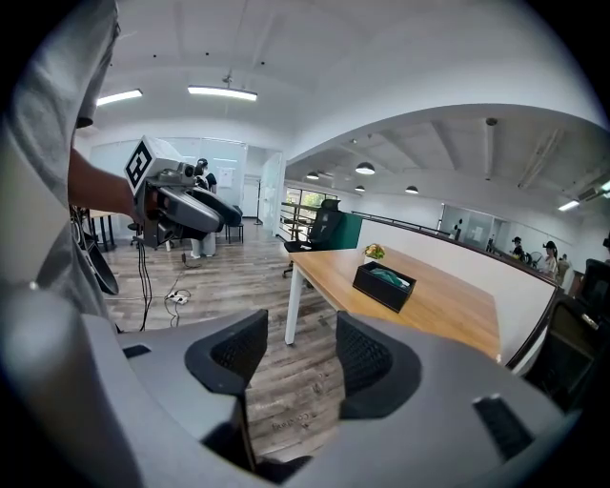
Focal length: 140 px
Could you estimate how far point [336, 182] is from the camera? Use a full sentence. The z-distance from the camera to point [336, 182] is 6.10m.
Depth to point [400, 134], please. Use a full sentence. Point [400, 134] appears at a camera distance of 3.06m.
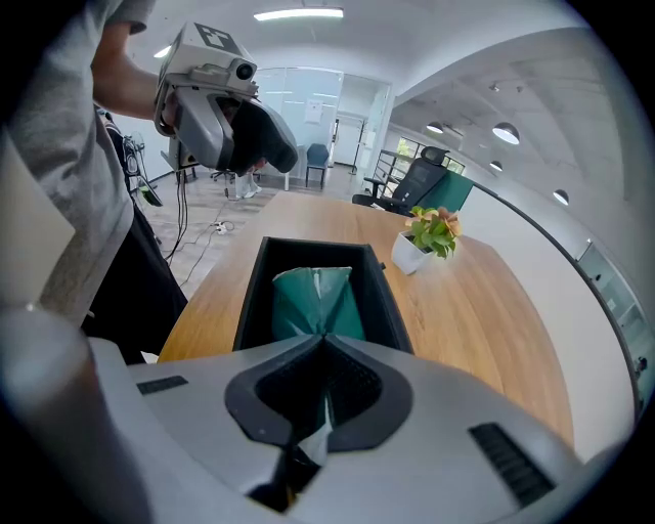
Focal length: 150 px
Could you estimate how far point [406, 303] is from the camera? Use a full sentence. The z-distance from the camera to point [406, 303] is 0.25m.
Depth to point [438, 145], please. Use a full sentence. Point [438, 145] appears at a camera distance of 3.55m.
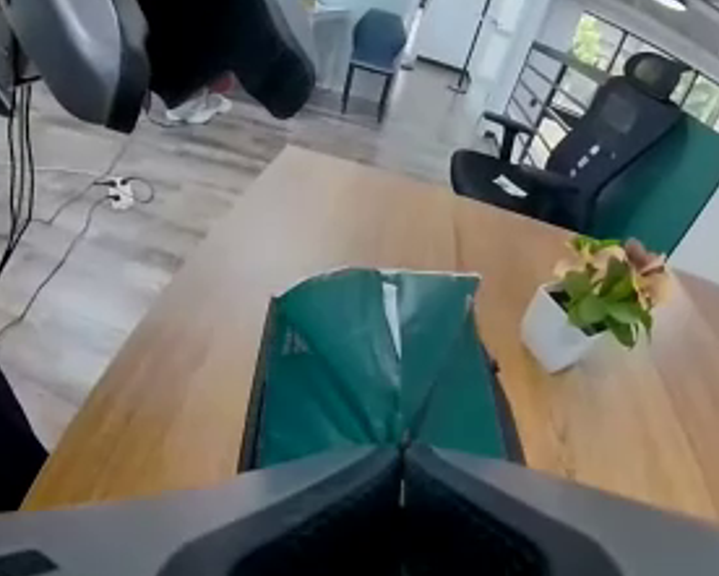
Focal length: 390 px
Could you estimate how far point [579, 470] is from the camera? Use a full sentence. The z-distance from the camera to point [579, 470] is 0.28m.
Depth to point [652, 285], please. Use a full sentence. Point [652, 285] appears at a camera distance of 0.26m.
